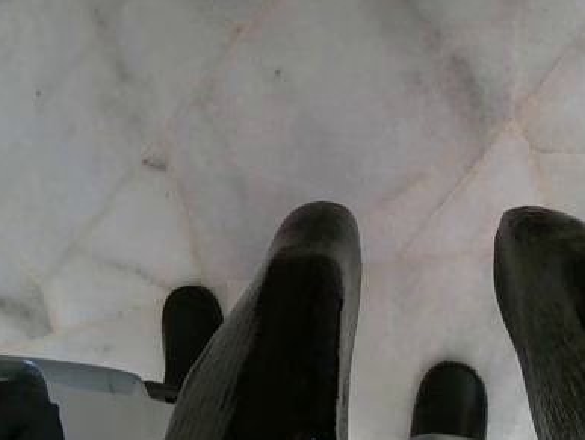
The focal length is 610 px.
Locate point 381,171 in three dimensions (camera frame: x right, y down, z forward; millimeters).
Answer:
(100, -54, 671)

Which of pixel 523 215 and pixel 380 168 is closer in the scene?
pixel 523 215

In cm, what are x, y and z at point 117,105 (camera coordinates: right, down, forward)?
(-21.6, -14.3, 76.8)

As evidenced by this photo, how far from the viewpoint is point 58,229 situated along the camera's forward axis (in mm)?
772

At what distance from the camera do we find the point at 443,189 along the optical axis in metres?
0.652

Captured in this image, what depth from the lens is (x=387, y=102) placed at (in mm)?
677

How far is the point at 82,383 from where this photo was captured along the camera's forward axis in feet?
1.324

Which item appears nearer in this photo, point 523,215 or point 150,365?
point 523,215

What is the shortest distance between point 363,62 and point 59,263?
0.439 metres

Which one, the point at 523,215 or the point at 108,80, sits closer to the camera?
the point at 523,215

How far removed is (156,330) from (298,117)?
0.295m

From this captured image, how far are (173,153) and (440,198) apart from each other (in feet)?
1.052

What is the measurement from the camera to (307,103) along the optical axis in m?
0.702

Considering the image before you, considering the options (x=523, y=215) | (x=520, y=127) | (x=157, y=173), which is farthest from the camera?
(x=157, y=173)

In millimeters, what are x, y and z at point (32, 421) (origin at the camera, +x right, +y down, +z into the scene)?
(-139, 108, 345)

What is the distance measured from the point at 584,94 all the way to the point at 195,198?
0.449m

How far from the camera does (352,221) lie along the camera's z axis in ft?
0.321

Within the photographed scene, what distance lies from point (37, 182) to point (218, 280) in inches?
10.83

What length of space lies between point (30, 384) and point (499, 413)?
0.452 metres

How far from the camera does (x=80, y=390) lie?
0.399 m

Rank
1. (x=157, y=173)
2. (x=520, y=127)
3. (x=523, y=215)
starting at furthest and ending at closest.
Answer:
(x=157, y=173), (x=520, y=127), (x=523, y=215)

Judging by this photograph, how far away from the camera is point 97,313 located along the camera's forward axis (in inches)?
29.37

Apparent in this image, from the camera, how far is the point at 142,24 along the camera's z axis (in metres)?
0.771
